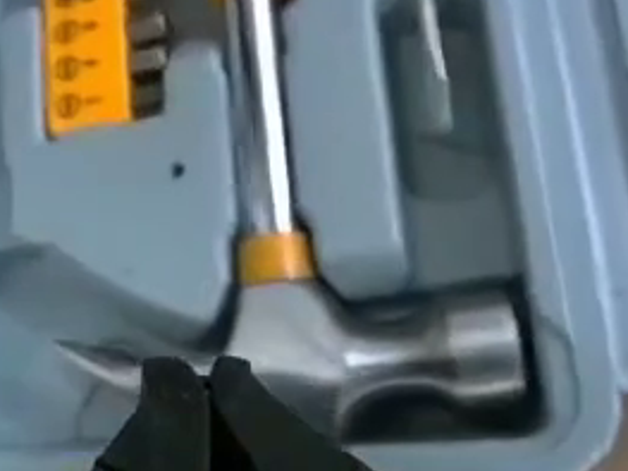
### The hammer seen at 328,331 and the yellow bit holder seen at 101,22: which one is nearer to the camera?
the hammer

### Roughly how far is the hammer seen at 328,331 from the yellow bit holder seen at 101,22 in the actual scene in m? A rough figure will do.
approximately 0.07 m

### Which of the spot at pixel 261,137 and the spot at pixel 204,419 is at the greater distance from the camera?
the spot at pixel 261,137

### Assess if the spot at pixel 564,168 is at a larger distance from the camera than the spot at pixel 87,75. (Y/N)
N

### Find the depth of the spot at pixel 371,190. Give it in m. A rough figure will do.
approximately 0.12 m

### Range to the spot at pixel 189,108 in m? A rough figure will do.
approximately 0.13 m

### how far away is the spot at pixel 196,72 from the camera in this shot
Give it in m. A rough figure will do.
approximately 0.13 m

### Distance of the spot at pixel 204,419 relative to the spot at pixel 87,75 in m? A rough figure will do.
approximately 0.08 m

